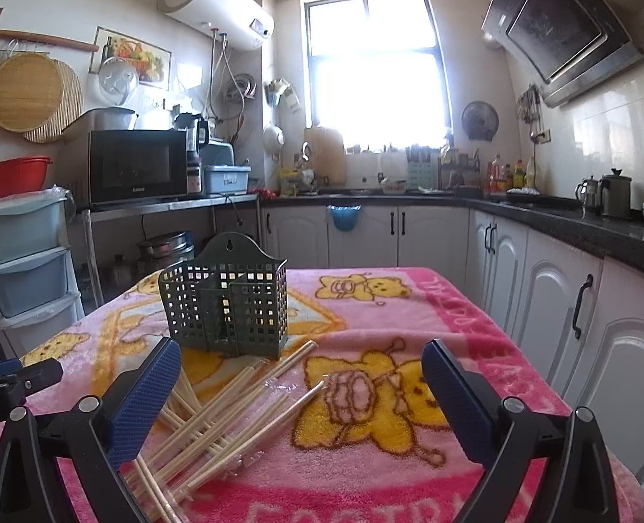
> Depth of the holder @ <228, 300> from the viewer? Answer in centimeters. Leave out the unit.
37.4
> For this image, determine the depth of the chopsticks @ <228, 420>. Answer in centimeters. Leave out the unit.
24.8
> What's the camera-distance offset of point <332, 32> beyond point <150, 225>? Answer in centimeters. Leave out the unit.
64.9
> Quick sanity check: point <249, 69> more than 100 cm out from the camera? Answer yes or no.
Yes
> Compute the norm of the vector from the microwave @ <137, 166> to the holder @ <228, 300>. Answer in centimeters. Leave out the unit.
80.6
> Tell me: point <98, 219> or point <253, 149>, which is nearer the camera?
point <98, 219>
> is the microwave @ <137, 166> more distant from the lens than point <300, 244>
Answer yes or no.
No
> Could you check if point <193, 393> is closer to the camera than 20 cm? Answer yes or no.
No
